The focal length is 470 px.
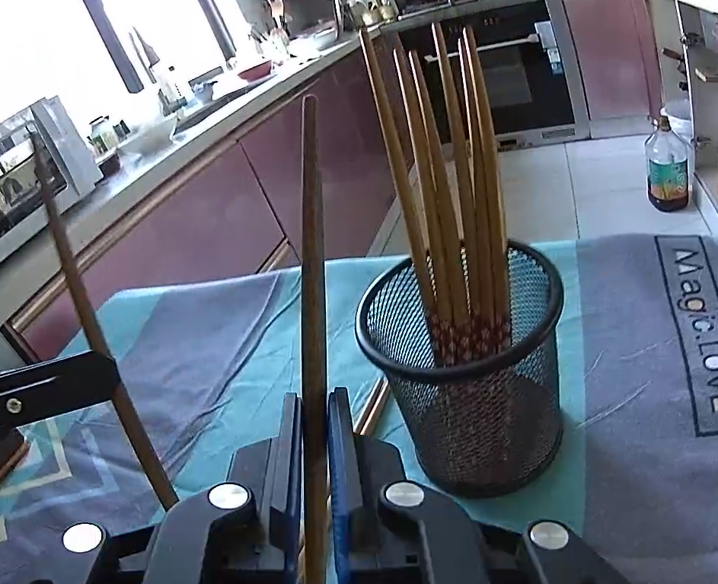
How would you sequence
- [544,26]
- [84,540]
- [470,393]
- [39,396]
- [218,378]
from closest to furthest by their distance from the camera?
[84,540] < [39,396] < [470,393] < [218,378] < [544,26]

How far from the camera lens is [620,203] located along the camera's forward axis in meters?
1.56

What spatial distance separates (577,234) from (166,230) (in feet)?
4.34

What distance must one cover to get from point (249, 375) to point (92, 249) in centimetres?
54.1

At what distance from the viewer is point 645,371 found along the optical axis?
223 mm

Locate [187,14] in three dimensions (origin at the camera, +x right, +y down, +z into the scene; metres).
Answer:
(-0.791, -1.346, 1.851)

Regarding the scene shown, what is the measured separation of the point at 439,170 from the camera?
0.21 m

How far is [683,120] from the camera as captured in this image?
129.4 centimetres

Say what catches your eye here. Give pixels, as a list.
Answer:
- teal tablecloth (689, 527)

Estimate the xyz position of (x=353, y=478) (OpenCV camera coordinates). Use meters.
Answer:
(0.000, 0.035, 0.083)

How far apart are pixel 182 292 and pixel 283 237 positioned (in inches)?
30.41

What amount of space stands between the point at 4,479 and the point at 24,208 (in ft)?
2.07

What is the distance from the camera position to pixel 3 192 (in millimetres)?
695

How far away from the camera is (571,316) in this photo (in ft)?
0.90

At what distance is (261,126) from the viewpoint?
3.859 feet

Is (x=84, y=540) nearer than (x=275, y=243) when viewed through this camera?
Yes

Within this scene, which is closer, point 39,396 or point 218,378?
point 39,396

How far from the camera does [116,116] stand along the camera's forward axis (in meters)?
1.34
